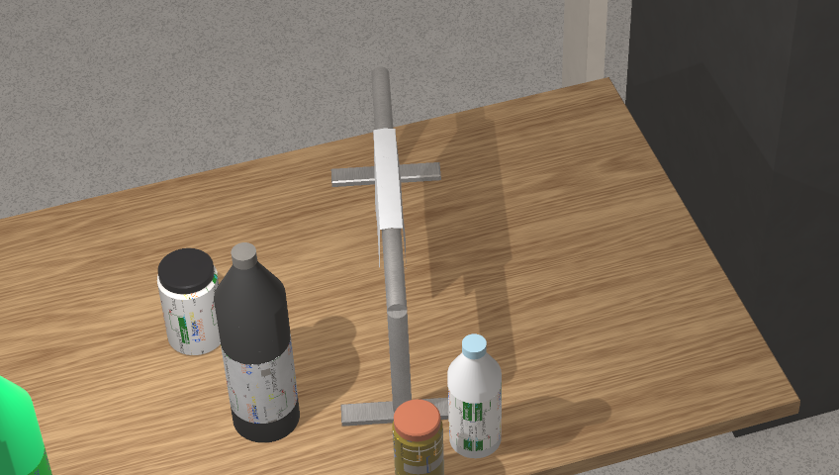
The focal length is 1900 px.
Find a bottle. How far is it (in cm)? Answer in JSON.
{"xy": [256, 348], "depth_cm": 232.3}
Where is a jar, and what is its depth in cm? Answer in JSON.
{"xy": [418, 438], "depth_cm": 230.2}
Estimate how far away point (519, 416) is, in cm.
247.3
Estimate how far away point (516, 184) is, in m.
2.77
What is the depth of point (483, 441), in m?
2.40
